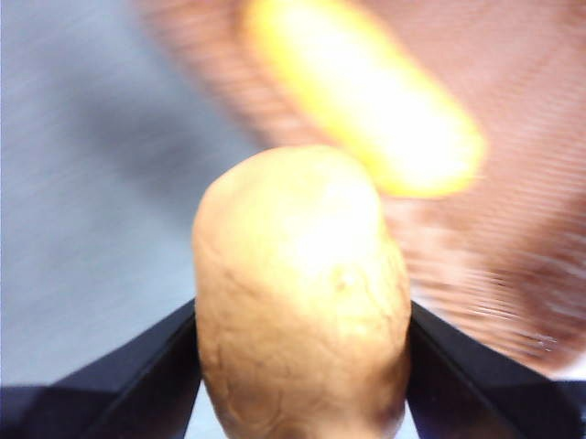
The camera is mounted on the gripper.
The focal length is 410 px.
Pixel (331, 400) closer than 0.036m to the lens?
No.

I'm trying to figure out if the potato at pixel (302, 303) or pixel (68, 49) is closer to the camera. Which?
The potato at pixel (302, 303) sits closer.

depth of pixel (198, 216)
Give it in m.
Approximately 0.098m.

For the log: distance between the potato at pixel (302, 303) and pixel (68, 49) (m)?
Looks like 0.319m.

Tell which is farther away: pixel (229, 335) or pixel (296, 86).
I'd go with pixel (296, 86).

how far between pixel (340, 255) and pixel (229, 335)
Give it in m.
About 0.029m, straight-line.

